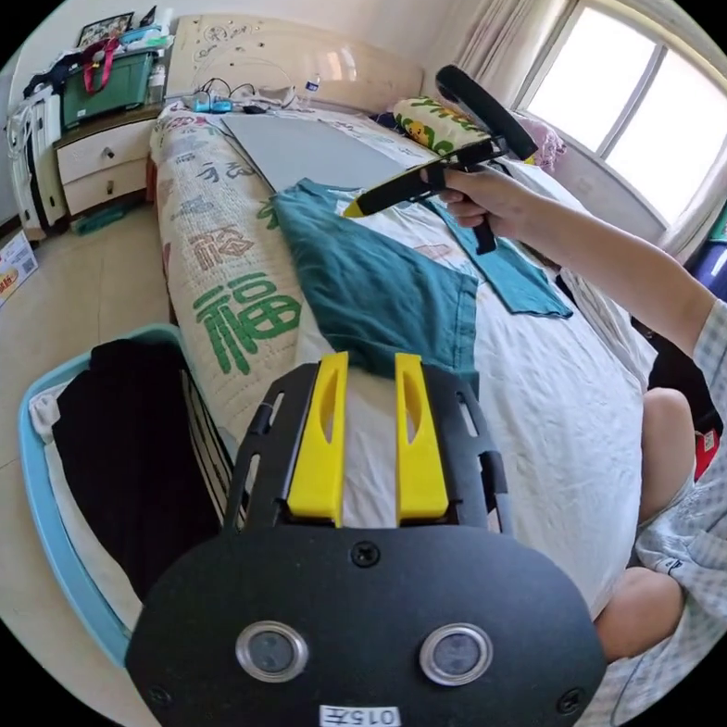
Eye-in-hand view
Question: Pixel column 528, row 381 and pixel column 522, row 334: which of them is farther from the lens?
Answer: pixel column 522, row 334

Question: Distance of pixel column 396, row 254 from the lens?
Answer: 12.1 inches

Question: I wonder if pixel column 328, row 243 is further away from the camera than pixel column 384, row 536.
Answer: yes

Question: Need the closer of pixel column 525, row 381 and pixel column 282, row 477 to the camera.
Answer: pixel column 282, row 477

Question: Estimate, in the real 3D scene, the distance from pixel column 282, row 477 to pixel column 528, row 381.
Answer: 10.8 inches

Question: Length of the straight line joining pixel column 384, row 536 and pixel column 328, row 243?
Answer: 11.2 inches

